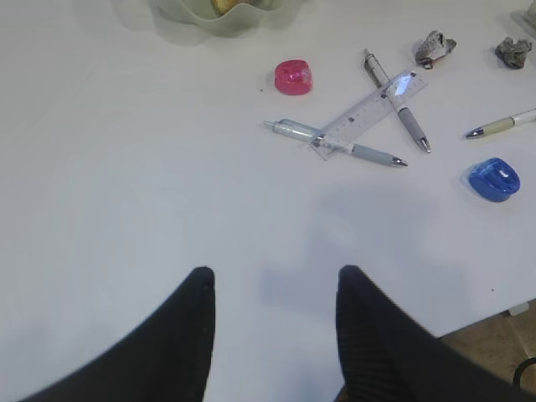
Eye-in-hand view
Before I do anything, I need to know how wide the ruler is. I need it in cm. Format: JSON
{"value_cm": 2.9}
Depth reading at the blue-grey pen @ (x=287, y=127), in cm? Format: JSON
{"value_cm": 42.3}
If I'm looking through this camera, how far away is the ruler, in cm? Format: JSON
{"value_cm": 43.1}
